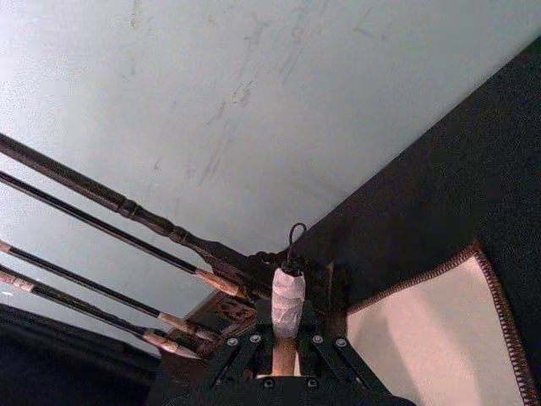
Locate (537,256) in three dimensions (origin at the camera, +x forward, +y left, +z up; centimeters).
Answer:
(17.6, -14.3, -2.8)

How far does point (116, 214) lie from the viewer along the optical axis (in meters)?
0.54

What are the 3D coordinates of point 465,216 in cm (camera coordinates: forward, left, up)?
(23.1, -13.7, -0.9)

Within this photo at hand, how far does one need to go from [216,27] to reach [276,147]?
13.9 centimetres

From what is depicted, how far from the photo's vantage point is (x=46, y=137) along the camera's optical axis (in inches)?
17.20

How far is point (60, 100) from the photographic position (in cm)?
38.8

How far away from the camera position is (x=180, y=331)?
0.40 meters

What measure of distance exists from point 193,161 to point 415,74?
0.875ft

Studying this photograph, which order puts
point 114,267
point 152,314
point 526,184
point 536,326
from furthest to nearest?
point 114,267 > point 152,314 > point 526,184 > point 536,326

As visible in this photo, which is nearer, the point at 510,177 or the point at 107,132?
the point at 510,177

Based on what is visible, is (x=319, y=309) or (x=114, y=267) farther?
(x=114, y=267)

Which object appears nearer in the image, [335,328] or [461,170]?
[461,170]

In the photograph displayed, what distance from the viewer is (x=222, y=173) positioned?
0.43m

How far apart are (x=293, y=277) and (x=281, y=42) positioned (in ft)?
0.76

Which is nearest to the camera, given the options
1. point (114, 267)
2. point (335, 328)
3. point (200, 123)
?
point (335, 328)

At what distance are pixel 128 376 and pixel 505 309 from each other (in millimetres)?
1081

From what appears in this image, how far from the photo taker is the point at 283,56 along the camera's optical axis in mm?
304

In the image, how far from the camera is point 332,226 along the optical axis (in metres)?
0.40

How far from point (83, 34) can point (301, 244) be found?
348 mm

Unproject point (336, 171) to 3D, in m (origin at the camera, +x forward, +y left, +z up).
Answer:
(0.390, -0.080, 0.038)

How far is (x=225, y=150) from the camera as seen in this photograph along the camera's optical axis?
398 millimetres

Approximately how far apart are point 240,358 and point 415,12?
27.9 centimetres

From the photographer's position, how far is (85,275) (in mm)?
725
